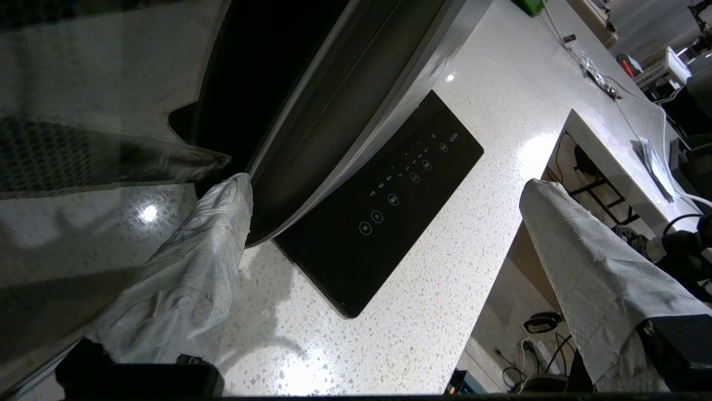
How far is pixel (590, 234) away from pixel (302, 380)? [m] approximately 0.203 meters
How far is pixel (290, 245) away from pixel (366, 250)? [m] approximately 0.067 meters
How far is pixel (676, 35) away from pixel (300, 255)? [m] approximately 2.964 meters
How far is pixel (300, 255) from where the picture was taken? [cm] approximately 26.9 centimeters
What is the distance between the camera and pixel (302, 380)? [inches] approximately 9.3 inches
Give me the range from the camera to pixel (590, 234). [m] approximately 0.093 meters
